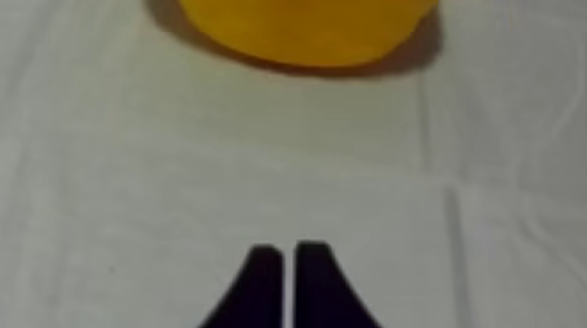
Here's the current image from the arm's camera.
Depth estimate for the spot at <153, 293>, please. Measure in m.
The spot at <153, 293> is at a depth of 0.284 m.
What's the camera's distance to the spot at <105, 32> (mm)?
The spot at <105, 32> sits 376 mm from the camera.
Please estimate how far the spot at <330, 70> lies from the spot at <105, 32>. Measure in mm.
Measured in 3D, the distance from the spot at <330, 70> to the spot at <105, 32> is 130 mm.
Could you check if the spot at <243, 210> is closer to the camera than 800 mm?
Yes
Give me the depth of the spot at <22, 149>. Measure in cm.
Relative to the camera, the spot at <22, 149> sits at a depth of 31.5 cm.
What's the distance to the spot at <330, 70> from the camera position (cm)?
The depth of the spot at <330, 70> is 39.1 cm.
